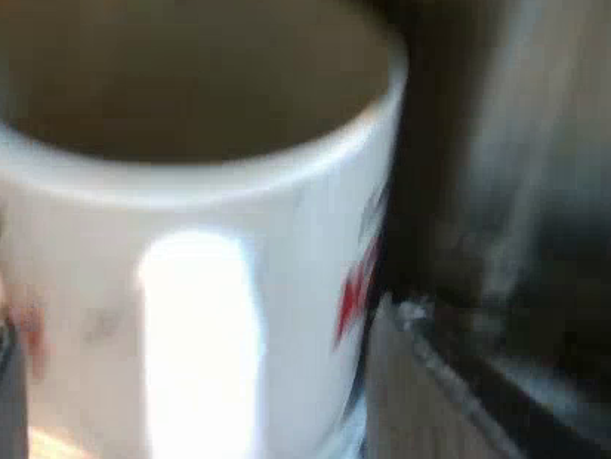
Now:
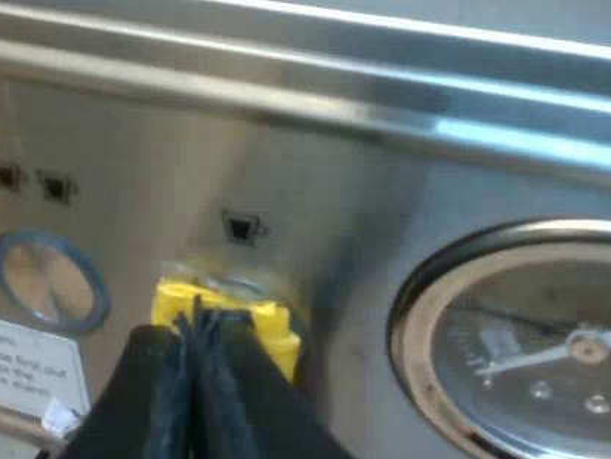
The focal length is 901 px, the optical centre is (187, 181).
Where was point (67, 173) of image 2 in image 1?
out of view
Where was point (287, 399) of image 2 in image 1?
on the gripper
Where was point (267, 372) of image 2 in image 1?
on the gripper
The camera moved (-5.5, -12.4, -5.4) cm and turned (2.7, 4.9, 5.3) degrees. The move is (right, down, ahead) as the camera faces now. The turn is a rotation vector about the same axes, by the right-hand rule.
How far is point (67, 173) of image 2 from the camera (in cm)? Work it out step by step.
In image 1: out of view, so can't triangulate
Estimated depth ~ 12.2 cm
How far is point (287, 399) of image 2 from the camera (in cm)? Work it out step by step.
In image 1: it moves with the camera, so can't triangulate
Estimated depth ~ 8.3 cm
